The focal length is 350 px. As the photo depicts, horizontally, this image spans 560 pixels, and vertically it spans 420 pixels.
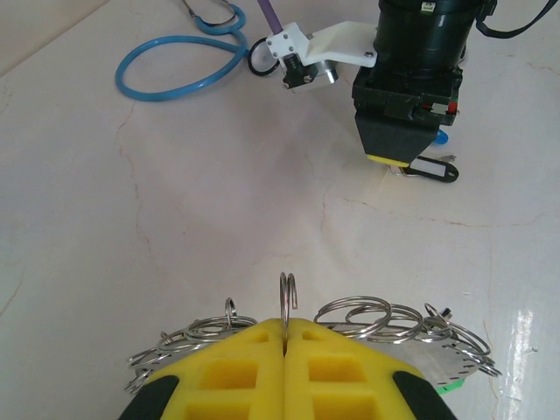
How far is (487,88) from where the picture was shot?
35.9 cm

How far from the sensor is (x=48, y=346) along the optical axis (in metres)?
0.250

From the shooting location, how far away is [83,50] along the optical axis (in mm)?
477

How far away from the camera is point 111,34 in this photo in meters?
0.493

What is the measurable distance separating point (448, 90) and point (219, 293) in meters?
0.209

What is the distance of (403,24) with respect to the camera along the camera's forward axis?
7.89 inches

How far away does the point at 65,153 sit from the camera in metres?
0.363

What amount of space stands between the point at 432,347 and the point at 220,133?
0.960ft

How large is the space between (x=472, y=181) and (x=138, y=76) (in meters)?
0.396

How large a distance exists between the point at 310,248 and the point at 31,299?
22.7 cm

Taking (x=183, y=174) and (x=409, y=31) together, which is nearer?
(x=409, y=31)

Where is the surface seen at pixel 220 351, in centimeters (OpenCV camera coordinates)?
(-1.3, 3.0, 7.4)

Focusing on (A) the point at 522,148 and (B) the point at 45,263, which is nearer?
(B) the point at 45,263

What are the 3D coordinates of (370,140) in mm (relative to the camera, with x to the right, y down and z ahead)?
(69, -53, 263)

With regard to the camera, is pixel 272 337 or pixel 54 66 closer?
pixel 272 337

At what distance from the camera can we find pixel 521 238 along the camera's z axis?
263mm

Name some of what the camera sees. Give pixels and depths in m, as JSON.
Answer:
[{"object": "keys", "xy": [433, 169], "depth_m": 0.303}, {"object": "stethoscope", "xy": [158, 97], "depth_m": 0.393}]

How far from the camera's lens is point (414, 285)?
0.251 metres
